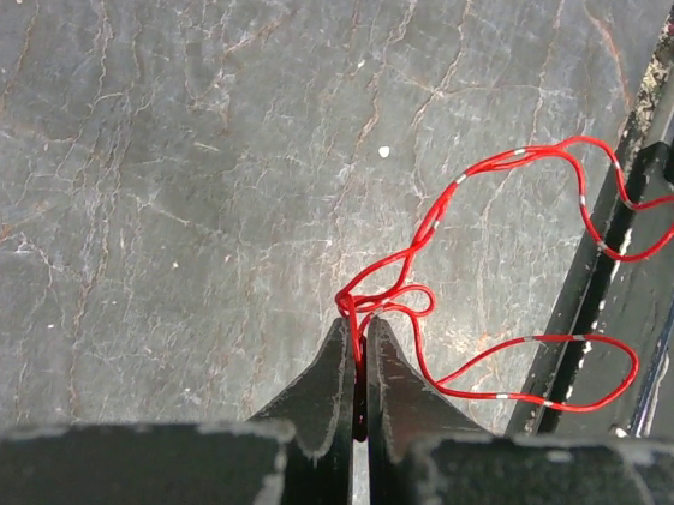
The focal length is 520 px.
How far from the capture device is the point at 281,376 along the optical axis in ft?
0.916

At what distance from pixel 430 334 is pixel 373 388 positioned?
0.220m

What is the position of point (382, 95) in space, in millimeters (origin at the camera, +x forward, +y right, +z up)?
(317, 28, 96)

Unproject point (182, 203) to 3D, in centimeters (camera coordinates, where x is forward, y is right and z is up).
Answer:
(27.6, -8.0, 2.6)

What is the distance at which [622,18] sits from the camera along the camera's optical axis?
15.09 inches

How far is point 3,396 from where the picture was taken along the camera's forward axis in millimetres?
243

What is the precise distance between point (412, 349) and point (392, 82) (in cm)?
16.4

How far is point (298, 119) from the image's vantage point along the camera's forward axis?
0.984 feet

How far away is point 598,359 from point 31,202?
0.347 metres

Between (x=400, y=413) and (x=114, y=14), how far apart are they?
0.278 m

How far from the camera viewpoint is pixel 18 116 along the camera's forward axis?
0.853ft

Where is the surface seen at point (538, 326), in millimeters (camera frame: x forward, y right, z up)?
(329, 132, -49)

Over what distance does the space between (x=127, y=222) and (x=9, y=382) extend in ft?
0.298

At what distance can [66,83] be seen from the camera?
26.8 centimetres

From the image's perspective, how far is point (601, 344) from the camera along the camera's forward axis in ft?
1.114

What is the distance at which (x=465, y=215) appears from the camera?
32.3 centimetres

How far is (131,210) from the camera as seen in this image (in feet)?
0.882

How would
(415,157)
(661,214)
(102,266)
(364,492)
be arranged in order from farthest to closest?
(661,214) > (415,157) > (102,266) > (364,492)

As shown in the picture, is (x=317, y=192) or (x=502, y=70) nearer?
(x=317, y=192)

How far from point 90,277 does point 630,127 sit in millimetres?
373

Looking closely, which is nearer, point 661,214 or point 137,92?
point 137,92

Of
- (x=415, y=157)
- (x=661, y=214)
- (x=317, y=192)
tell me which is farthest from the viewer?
(x=661, y=214)

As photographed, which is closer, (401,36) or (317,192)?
(317,192)
